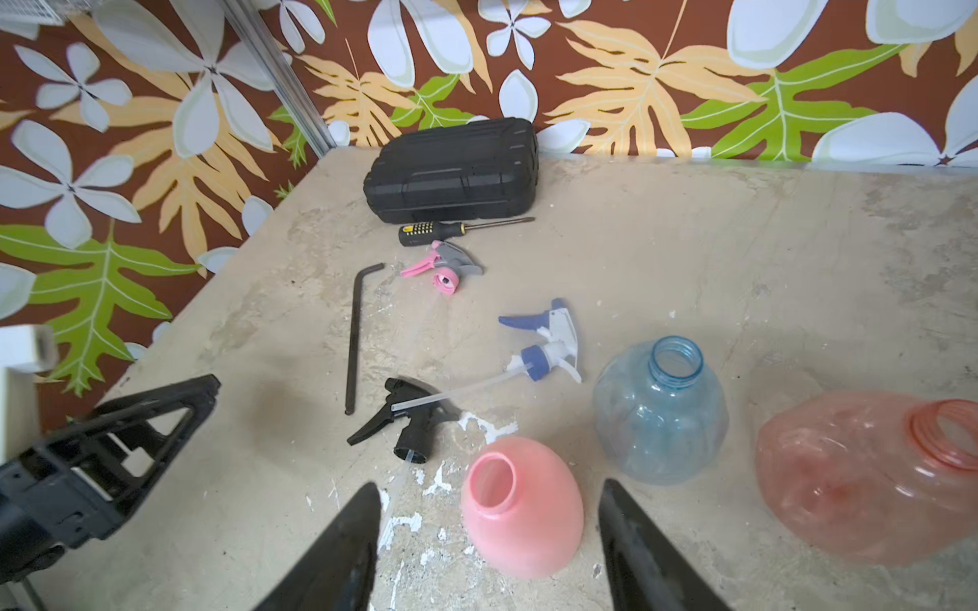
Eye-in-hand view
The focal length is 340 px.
Query: In the camera image, with column numbers increasing rightward, does the translucent orange rounded bottle seen at (864,461) have a smaller or larger column number than the gripper?
Result: larger
Query: An arrow drawn on the photo from the translucent orange rounded bottle seen at (864,461) to the opaque pink cone-shaped bottle seen at (521,495) points which way horizontally, right or left?
Result: left
